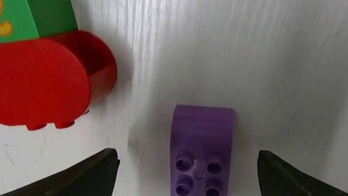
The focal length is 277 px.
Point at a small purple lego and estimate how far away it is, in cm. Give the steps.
Location: (201, 158)
Edges: (169, 152), (231, 159)
Size in the image = √((231 - 169)² + (159 - 152)²) = 62 px
Actual size ≈ 3.1 cm
Depth = focal length × actual size / size in the image = 277 × 3.1 / 62 = 13.9 cm
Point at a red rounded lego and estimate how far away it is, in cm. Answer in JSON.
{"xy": [40, 84], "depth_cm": 12.1}
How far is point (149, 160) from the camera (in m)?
0.169
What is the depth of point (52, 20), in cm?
12.1
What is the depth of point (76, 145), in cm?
17.2
